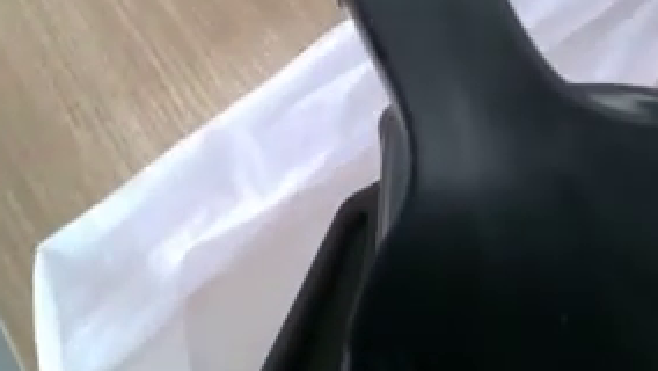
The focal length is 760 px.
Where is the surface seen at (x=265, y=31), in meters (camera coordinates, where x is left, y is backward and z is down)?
(0.028, -0.375, -0.073)

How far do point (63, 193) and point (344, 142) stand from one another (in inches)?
6.45

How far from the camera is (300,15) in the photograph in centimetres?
37.8

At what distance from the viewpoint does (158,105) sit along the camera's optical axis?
1.180 feet

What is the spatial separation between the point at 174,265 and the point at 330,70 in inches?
2.78

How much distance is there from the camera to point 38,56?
38.7cm

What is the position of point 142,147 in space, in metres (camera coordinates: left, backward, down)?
(0.079, -0.348, -0.016)

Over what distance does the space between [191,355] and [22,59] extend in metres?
0.21

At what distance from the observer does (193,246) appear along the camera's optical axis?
22.3cm

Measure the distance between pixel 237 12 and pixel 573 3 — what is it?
0.602 ft

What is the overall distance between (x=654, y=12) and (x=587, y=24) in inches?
1.31

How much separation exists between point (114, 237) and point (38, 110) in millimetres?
174

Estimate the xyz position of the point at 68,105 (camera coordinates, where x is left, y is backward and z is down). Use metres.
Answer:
(0.115, -0.368, -0.035)

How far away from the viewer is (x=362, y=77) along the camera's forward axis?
0.22 metres

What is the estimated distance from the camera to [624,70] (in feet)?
0.91

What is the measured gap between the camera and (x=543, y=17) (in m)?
0.25

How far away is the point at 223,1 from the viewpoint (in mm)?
390

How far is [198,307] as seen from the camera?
23.1cm
